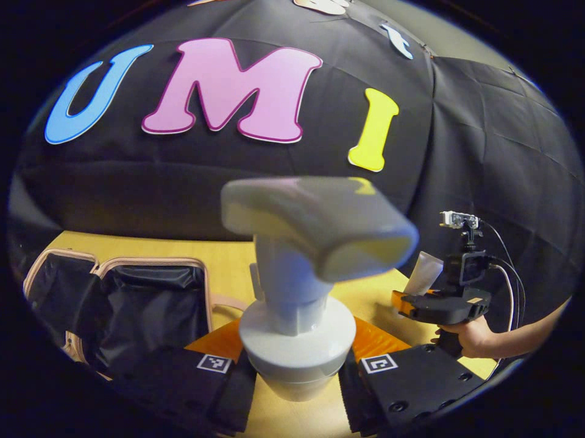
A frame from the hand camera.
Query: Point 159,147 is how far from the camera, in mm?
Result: It's roughly 323 mm from the lens.
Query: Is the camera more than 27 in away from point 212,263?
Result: No
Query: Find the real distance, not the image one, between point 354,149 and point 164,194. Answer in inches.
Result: 20.4 in or so.
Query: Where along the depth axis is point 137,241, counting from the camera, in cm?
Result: Roughly 43.8 cm from the viewpoint.
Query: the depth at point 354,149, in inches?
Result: About 20.1 in.
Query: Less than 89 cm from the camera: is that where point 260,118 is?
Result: Yes
